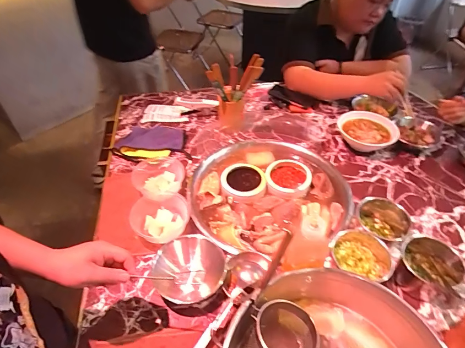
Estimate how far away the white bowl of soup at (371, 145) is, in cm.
100.0
